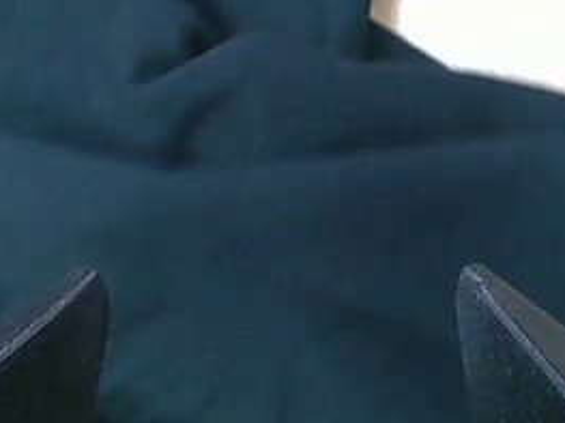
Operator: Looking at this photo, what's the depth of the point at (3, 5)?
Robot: around 27.6 cm
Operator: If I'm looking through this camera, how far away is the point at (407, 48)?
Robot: around 22.9 cm
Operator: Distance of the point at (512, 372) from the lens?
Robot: around 11.0 cm
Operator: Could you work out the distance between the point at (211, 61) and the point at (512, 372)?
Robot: around 15.0 cm
